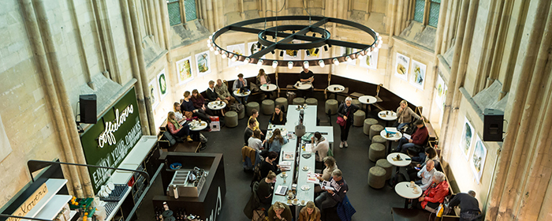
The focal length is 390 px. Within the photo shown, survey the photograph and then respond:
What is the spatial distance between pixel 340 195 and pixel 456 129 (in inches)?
134

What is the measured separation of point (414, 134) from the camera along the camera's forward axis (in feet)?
35.2

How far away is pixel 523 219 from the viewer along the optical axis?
21.5 ft

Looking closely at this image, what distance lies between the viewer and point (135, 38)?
9984mm

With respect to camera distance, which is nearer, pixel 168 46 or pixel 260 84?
pixel 168 46

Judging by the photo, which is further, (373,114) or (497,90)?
(373,114)

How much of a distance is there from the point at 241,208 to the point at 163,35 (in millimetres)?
6098

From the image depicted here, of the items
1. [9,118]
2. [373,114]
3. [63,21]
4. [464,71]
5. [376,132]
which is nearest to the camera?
[9,118]

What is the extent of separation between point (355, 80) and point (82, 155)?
10.3m

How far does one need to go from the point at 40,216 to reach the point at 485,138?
23.7 feet

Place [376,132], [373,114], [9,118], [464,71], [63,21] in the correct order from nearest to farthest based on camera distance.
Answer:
1. [9,118]
2. [63,21]
3. [464,71]
4. [376,132]
5. [373,114]

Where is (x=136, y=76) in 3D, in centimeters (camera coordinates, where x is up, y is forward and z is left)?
(88, 1012, 359)

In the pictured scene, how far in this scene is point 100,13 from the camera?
8.52m

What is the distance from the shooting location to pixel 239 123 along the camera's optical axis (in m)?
13.7

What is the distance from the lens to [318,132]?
10.5 metres

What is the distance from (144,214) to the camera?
29.8 ft

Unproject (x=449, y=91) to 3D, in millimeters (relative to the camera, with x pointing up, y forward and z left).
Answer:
(471, 9570, -4223)

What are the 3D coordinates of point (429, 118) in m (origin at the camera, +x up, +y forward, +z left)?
(-0.25, 12.07, -4.72)

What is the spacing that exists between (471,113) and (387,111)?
4236 mm

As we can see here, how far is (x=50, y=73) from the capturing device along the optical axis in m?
6.59

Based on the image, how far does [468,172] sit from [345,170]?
10.7ft

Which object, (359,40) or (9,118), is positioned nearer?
(9,118)

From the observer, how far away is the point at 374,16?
47.1ft
